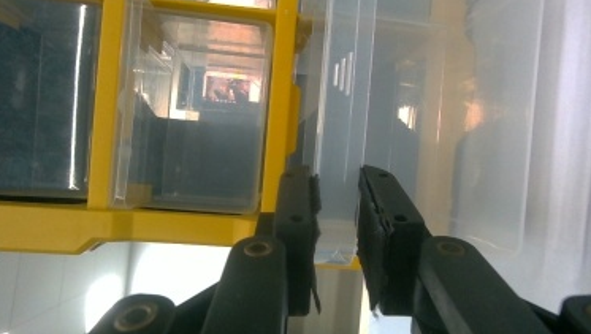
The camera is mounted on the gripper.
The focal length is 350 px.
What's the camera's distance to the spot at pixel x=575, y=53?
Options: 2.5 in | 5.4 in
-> 5.4 in
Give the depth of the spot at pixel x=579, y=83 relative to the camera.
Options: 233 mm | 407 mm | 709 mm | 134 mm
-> 134 mm
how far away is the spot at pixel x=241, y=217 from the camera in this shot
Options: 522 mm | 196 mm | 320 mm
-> 196 mm
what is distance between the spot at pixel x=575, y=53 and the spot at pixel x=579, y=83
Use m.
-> 0.013 m.
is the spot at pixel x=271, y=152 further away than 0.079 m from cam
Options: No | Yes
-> Yes
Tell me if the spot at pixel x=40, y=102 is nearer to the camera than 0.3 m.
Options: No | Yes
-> Yes
